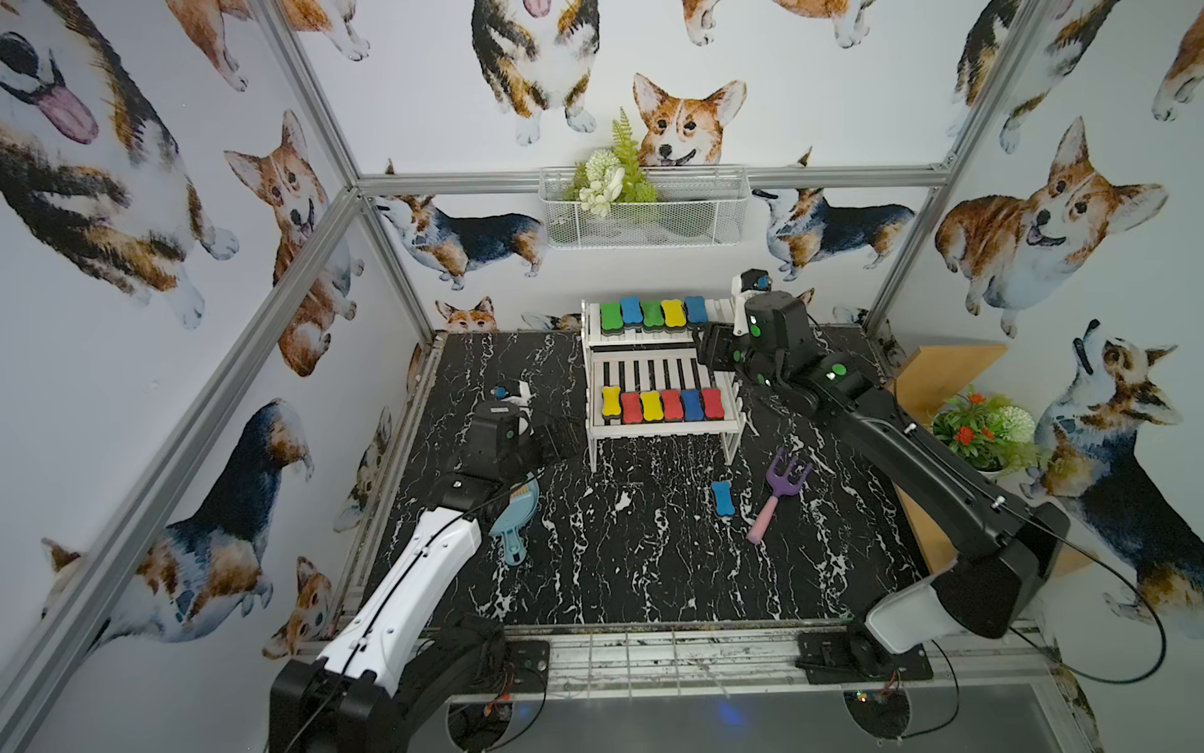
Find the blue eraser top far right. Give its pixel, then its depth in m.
(724, 506), 0.920 m
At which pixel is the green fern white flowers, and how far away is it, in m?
(604, 175), 0.815 m
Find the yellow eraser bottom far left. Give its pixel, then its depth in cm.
(611, 395), 92.3 cm
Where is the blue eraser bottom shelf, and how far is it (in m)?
(693, 410), 0.896 m
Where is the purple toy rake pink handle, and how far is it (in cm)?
(789, 482), 95.9 cm
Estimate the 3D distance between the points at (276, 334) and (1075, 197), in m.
1.219
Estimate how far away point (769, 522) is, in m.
0.893
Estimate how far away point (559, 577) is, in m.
0.847
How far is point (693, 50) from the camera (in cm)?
79.2
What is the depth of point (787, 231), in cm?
106.7
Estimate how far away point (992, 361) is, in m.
0.840
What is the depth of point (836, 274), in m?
1.149
